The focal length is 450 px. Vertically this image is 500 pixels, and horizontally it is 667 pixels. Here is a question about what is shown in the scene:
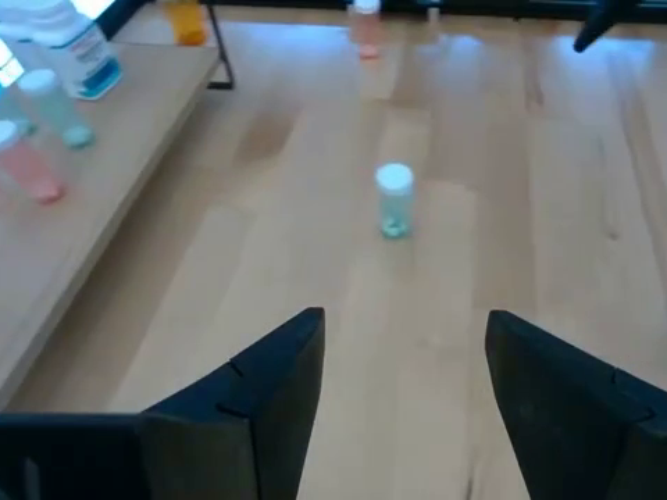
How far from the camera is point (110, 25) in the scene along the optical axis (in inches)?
23.98

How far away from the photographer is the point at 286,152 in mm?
446

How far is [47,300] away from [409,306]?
249mm

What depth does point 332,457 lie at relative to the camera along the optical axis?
27.5 centimetres

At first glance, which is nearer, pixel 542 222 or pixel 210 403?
pixel 210 403

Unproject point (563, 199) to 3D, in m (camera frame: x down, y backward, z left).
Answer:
(-0.044, -0.376, -0.200)

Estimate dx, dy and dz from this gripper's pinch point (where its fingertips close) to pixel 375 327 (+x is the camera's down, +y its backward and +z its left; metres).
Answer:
(0.036, -0.216, -0.013)

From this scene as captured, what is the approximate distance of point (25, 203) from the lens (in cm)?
37.3

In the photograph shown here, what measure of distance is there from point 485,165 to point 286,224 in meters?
0.190

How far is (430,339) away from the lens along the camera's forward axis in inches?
12.35

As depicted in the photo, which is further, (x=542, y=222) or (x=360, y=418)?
(x=542, y=222)

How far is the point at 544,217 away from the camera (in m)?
0.367

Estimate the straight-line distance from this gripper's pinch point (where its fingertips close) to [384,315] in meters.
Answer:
0.223

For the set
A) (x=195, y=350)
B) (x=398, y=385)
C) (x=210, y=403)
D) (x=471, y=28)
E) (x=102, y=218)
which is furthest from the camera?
(x=471, y=28)

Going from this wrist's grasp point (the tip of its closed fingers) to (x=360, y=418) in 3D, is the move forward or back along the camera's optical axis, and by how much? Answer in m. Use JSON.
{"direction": "forward", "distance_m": 0.179}

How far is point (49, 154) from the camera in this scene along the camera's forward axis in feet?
1.329

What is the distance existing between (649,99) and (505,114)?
0.514ft

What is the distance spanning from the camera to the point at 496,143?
0.425 m

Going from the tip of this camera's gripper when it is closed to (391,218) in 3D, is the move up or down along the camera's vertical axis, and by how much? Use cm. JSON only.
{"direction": "up", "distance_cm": 4.5}

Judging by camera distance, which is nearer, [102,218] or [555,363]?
[555,363]

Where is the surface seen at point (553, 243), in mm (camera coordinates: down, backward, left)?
(-5, -350, -178)

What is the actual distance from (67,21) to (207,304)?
0.276 metres

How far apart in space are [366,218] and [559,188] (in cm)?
17.4

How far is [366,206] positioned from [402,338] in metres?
0.128

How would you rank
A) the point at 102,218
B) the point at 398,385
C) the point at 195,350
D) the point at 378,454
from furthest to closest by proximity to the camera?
the point at 102,218 → the point at 195,350 → the point at 398,385 → the point at 378,454

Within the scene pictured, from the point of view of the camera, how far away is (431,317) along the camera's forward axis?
0.324 metres

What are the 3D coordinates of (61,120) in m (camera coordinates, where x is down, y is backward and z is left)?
(-0.107, -0.386, 0.223)
